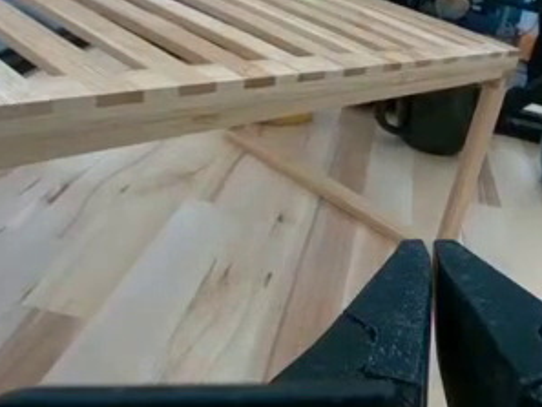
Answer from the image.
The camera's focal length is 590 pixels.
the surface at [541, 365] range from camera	0.059 m
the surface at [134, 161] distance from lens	0.504 m
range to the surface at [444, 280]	0.087 m
